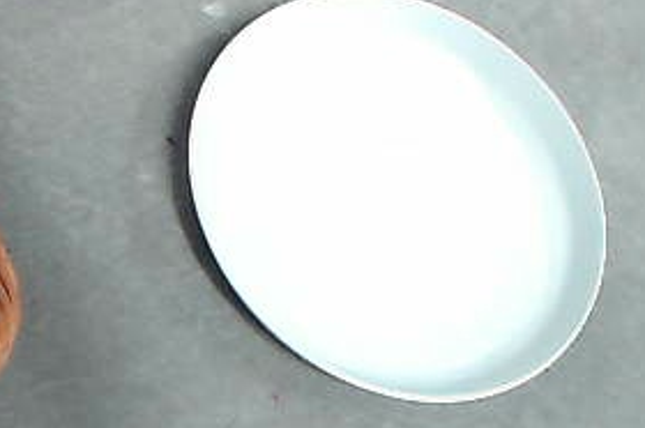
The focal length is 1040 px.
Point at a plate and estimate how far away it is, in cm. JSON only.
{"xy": [399, 194], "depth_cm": 44.8}
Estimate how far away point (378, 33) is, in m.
0.474
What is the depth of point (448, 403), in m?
0.418
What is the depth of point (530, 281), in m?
0.453
